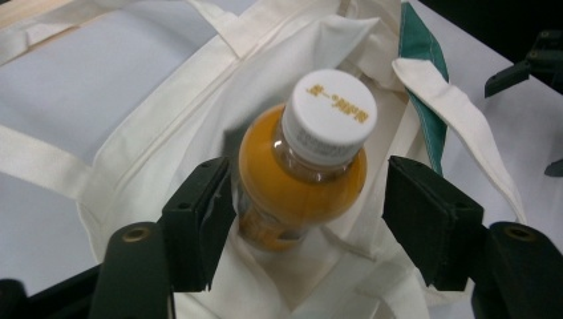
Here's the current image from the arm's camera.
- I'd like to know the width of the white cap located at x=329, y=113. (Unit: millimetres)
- 27 millimetres
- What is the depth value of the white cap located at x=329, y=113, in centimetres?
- 9.2 centimetres
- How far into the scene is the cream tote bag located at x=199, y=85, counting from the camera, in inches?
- 9.6 inches
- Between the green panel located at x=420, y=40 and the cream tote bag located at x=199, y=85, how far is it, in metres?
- 0.181 metres
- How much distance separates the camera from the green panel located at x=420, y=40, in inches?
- 8.7 inches
